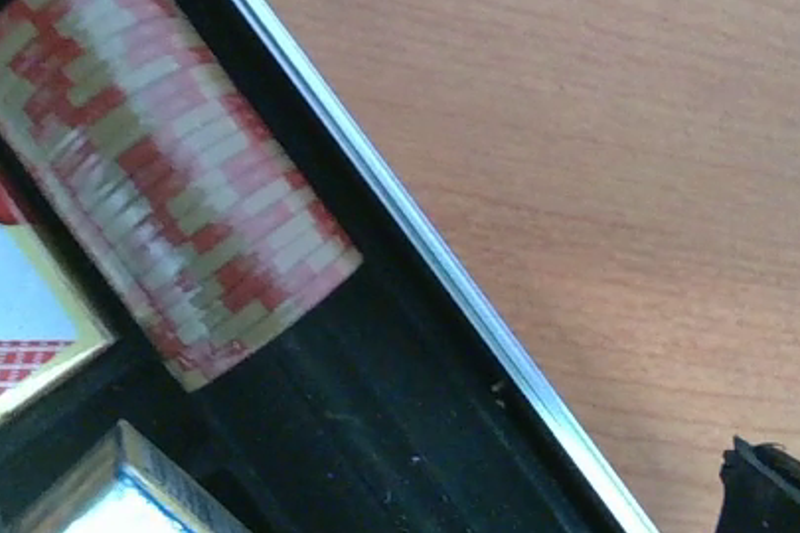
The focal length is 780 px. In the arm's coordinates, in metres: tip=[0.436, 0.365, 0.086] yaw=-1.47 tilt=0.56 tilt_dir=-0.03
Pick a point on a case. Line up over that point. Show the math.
Case: pixel (394, 445)
Spot straight below the gripper: (328, 419)
Error right in the picture ≈ 0.013 m
Error up in the picture ≈ -0.004 m
Picture right, in the arm's axes = (cos(yaw), sin(yaw)) = (cos(-1.47), sin(-1.47)) = (0.101, -0.995)
Picture up, in the arm's axes = (-sin(yaw), cos(yaw)) = (0.995, 0.101)
Move = error right · picture right + error up · picture up = 0.013 · (0.101, -0.995) + (-0.004) · (0.995, 0.101) = (-0.003, -0.013) m
Target = tip + move = (0.436, 0.365) + (-0.003, -0.013) = (0.433, 0.352) m
Distance to move = √((-0.003)² + (-0.013)²) = 0.013 m
Lined up before the move (within 0.02 m)? 0.013 < 0.02, so yes
